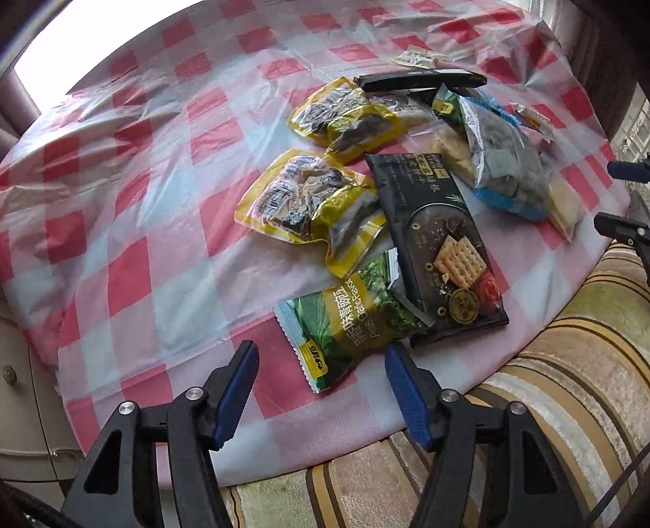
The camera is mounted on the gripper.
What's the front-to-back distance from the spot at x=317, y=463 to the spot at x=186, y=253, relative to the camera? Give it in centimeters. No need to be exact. 6 cm.
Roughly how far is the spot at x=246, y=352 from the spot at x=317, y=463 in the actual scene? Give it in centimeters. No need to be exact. 7 cm.
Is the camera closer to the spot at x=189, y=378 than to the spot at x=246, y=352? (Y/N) N.
